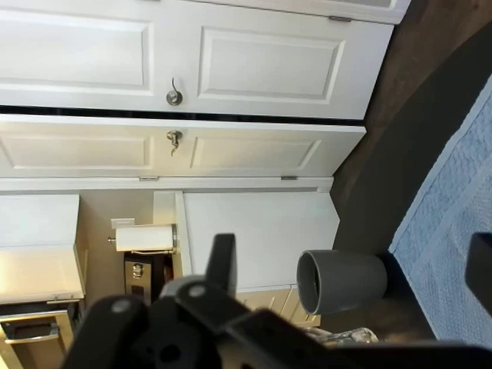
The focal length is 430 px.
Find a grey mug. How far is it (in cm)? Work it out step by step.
Position in the image: (351, 280)
Endpoints: (296, 282), (388, 282)
Size in pixels = 388 − 296 = 92 px
Physical size ≈ 13.0 cm
Depth = focal length × physical size / size in pixels = 430 × 13.0 / 92 = 60.8 cm
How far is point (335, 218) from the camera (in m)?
2.469
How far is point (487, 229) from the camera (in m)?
0.417
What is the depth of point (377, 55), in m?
1.943
